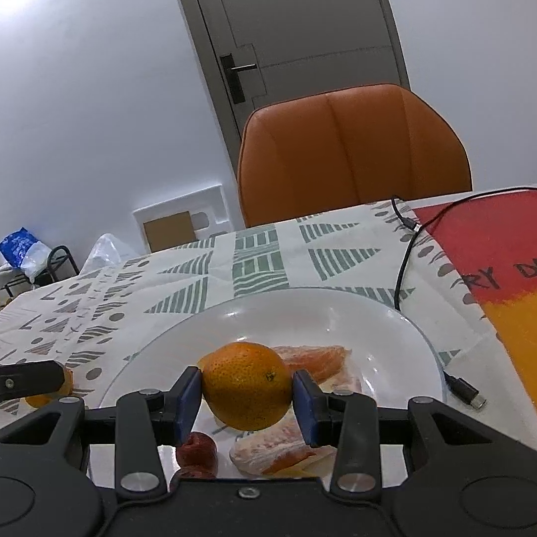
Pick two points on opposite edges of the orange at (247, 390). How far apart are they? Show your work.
Actual size ≈ 3.3 cm
Opposite edges: (241, 342), (252, 430)
Size in the image = √((252 - 241)² + (430 - 342)²) = 89 px
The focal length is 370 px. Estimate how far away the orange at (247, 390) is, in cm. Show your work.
Distance = focal length × actual size / size in the image = 370 × 3.3 / 89 = 13.7 cm
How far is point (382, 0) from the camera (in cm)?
119.2
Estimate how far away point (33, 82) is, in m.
1.431
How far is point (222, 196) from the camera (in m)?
1.697
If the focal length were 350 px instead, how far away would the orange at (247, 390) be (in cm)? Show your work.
Distance = focal length × actual size / size in the image = 350 × 3.3 / 89 = 13.0 cm
